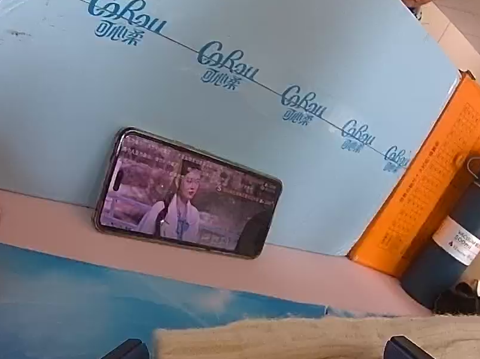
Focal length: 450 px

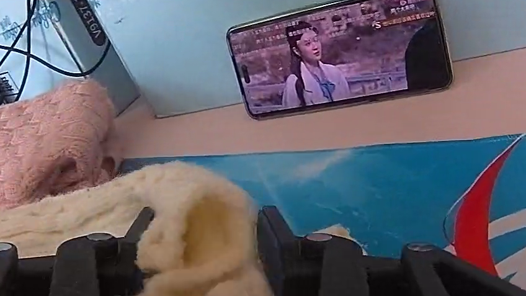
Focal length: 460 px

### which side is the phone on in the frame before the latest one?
left

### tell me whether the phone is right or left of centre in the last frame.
right

